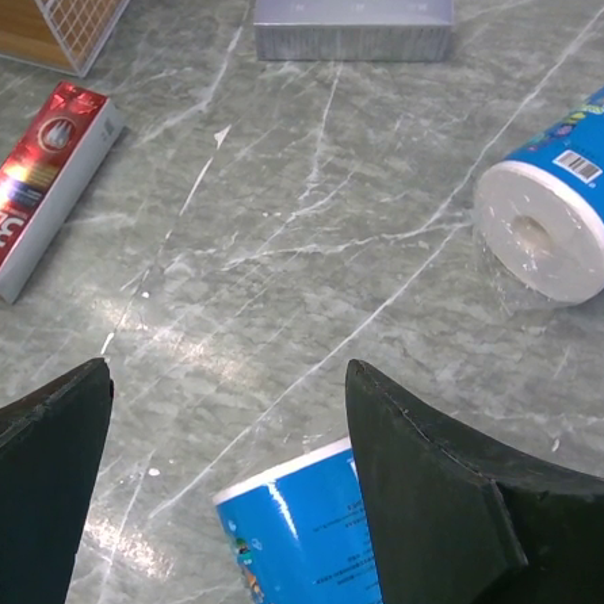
To correct an aim that landed on the grey bar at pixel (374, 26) when the blue-and-white paper towel roll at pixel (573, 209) was the target, which way in the image should it move, right or left? Answer: right
If the grey bar were moved to the opposite side of the gripper, would it then be to the right of the gripper from the camera's view? Answer: no
Relative to the blue-and-white paper towel roll, is steering to the left a move toward or away from it? Answer: away from
